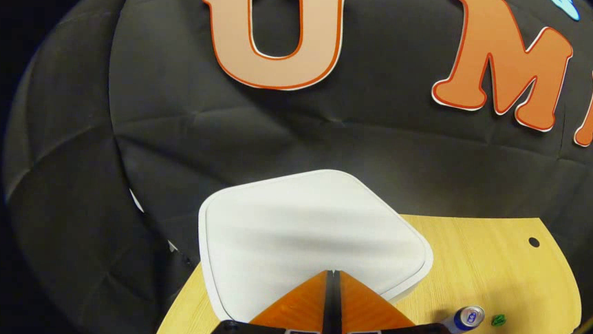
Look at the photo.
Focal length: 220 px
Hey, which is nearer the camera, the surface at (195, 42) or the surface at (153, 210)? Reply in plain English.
Depth-wise, of the surface at (195, 42) and the surface at (153, 210), the nearer is the surface at (195, 42).
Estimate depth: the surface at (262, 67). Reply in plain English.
The surface at (262, 67) lies at roughly 39.0 centimetres from the camera.
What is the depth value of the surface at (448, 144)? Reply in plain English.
Measured from the camera, the surface at (448, 144) is 38.8 centimetres away.
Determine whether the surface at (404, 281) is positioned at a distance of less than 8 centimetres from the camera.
no
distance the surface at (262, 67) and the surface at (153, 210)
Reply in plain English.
Taking depth into account, the surface at (262, 67) and the surface at (153, 210) are 61.1 centimetres apart.
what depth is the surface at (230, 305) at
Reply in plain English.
Looking through the camera, the surface at (230, 305) is about 14.4 centimetres away.
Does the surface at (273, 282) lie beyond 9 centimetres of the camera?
yes
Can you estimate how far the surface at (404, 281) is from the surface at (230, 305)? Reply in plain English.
Taking depth into account, the surface at (230, 305) and the surface at (404, 281) are 15.5 centimetres apart.
